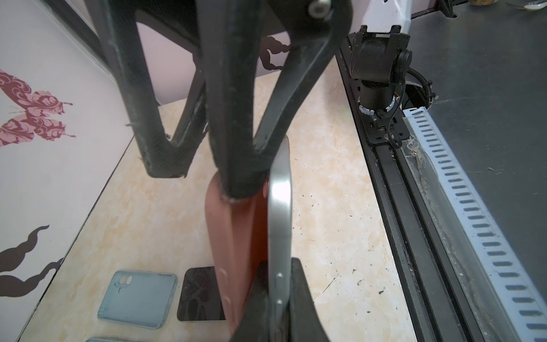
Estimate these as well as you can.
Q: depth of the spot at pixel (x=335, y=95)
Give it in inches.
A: About 18.6 inches
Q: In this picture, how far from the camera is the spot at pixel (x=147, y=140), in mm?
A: About 73 millimetres
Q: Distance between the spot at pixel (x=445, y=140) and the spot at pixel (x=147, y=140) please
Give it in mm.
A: About 428 millimetres
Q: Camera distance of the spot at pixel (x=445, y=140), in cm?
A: About 33.0 centimetres
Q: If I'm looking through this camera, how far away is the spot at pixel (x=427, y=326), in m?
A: About 0.223 metres
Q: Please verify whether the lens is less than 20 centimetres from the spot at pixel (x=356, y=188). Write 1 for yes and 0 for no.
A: 0
